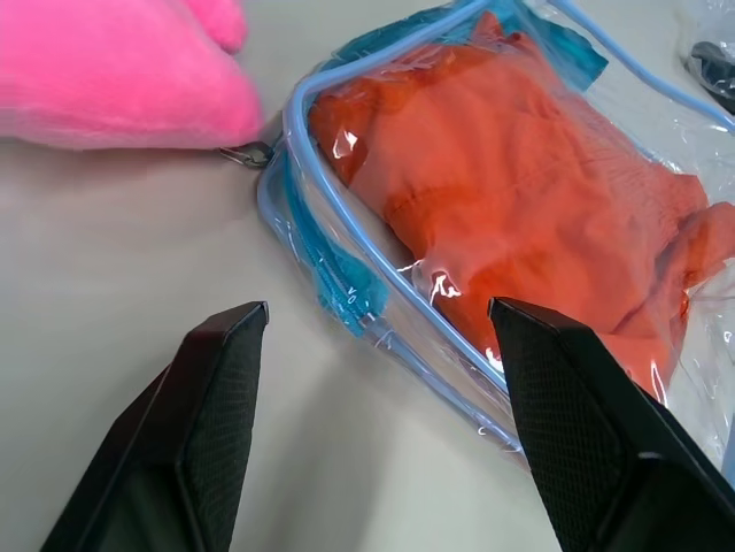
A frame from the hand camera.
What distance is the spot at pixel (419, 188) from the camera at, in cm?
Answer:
15.1 centimeters
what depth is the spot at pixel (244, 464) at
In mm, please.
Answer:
84 millimeters
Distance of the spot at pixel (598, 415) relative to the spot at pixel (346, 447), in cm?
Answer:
7.3 centimeters
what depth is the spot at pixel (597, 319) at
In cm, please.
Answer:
16.1 centimeters
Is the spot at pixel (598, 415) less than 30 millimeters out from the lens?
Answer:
no
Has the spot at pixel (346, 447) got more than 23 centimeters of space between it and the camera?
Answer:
no
